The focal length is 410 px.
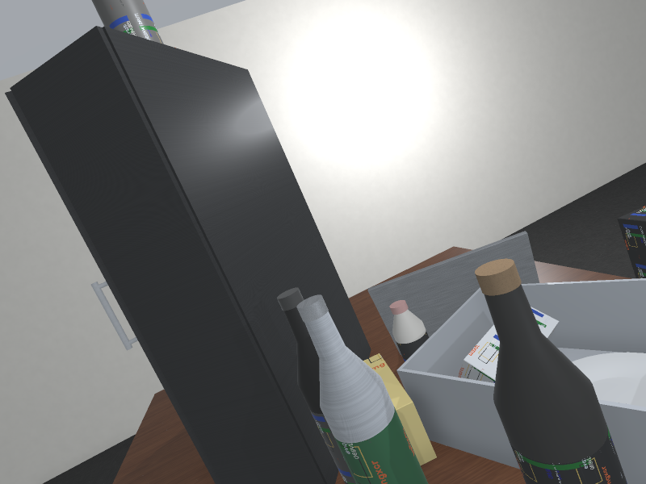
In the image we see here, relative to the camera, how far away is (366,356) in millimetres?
916

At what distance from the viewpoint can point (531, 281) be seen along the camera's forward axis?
77.3 centimetres

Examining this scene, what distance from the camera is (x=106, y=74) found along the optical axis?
1.603ft

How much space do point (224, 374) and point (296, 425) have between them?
4.80 inches

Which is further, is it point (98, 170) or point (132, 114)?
point (98, 170)

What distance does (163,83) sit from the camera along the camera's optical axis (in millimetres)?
554

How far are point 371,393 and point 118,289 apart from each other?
0.376 metres

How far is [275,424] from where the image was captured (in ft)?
1.859

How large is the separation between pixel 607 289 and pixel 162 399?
45.61 inches

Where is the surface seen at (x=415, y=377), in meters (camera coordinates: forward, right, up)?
(0.569, 0.128, -0.187)

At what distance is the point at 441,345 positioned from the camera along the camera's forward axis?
25.60 inches

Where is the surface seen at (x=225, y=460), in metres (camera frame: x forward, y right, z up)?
(0.608, -0.144, -0.323)

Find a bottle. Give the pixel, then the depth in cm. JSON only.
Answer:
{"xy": [358, 407], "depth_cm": 42.4}

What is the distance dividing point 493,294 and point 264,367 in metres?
0.338

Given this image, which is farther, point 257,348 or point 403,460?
point 257,348

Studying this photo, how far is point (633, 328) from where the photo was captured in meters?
0.584

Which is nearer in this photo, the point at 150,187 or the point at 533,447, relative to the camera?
the point at 533,447

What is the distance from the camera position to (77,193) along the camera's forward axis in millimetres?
545
